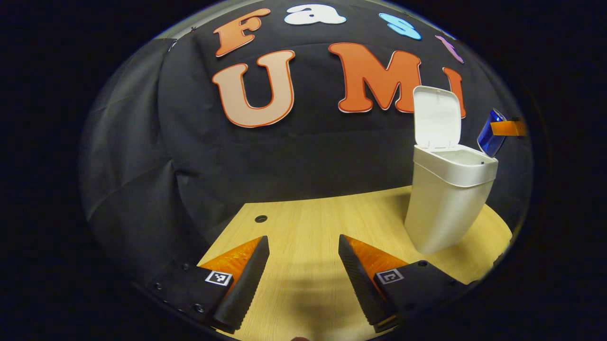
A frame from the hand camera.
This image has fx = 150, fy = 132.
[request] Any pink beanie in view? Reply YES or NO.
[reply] NO.
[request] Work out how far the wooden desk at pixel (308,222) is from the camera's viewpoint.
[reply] Around 511 millimetres.
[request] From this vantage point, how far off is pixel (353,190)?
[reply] Around 638 millimetres.
